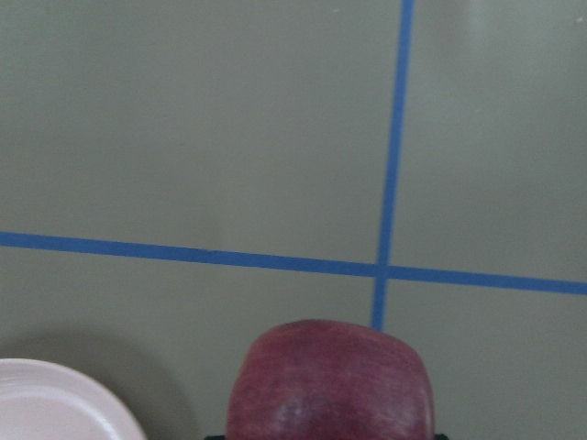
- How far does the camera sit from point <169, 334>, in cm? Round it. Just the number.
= 31
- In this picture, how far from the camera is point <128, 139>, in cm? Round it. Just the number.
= 32
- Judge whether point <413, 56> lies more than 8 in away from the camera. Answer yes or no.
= Yes.
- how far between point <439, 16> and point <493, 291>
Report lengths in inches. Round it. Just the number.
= 9
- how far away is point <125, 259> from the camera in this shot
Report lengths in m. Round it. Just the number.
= 0.32
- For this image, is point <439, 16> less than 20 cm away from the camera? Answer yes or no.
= No.
